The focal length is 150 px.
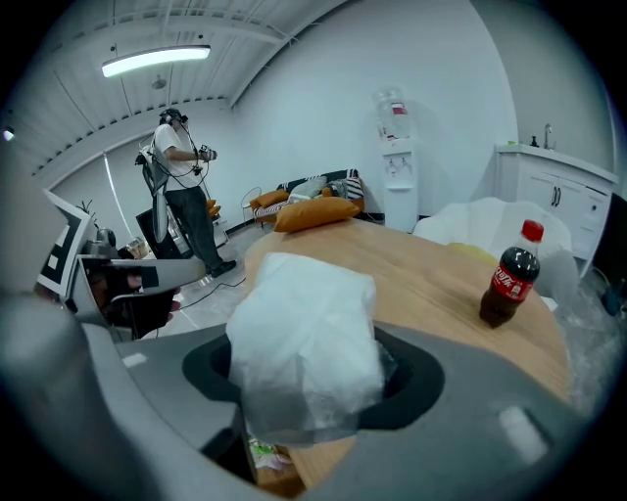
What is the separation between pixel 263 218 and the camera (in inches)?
87.07

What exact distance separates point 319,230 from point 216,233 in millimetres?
2382

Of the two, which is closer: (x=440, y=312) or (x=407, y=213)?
(x=440, y=312)

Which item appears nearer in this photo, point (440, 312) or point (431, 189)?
point (440, 312)

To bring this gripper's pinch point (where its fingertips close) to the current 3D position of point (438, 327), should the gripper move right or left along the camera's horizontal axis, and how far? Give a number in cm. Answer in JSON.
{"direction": "right", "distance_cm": 19.8}

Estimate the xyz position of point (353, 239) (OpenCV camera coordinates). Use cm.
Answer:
(14.0, -3.0, 47.2)

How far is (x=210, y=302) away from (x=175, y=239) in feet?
6.37

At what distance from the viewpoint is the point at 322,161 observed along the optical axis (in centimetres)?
177.6

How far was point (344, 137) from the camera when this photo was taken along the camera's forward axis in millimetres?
1424

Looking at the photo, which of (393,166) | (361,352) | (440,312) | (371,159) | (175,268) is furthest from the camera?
(371,159)

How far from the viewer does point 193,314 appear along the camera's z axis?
94.3 cm

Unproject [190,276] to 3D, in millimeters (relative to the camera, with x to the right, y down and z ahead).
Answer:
(-124, 29, 128)

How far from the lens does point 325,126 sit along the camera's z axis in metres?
1.48

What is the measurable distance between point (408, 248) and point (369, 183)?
144.4 cm

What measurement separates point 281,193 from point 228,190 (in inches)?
51.01

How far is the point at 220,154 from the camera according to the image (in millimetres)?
2357

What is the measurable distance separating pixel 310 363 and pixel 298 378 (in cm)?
1.3

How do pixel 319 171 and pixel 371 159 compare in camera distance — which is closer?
pixel 371 159

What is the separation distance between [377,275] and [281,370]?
286 mm

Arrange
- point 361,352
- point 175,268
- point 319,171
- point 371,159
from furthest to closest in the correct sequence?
point 319,171, point 371,159, point 175,268, point 361,352

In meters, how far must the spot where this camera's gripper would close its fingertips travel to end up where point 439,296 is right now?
0.26

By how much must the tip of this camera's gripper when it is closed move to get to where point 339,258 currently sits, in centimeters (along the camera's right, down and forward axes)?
(8.6, -2.4, 29.0)

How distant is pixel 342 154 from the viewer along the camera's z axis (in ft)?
5.09

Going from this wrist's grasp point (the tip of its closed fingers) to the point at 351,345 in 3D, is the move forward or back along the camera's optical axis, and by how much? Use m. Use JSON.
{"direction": "back", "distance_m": 0.039}

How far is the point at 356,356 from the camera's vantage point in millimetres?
64

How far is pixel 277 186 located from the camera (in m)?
2.60

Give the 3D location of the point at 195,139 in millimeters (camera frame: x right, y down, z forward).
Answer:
(-2143, -2039, 1972)
